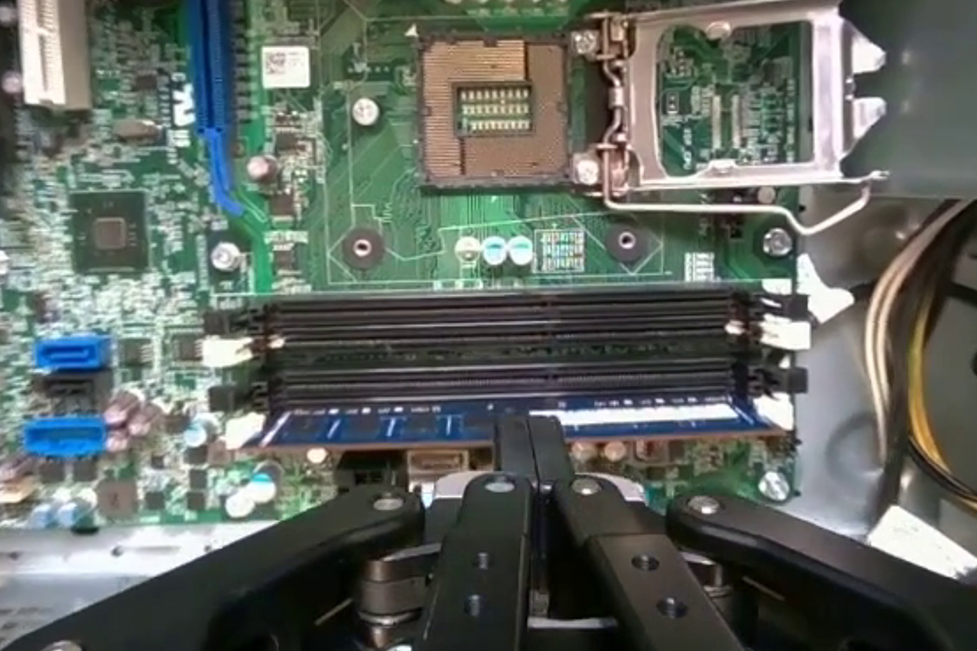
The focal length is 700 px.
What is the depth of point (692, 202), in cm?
19.7
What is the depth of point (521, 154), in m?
0.195
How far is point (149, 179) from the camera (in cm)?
19.6
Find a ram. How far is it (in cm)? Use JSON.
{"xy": [390, 426], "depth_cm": 18.5}
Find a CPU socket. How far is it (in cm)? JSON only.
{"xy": [485, 106], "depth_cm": 19.4}
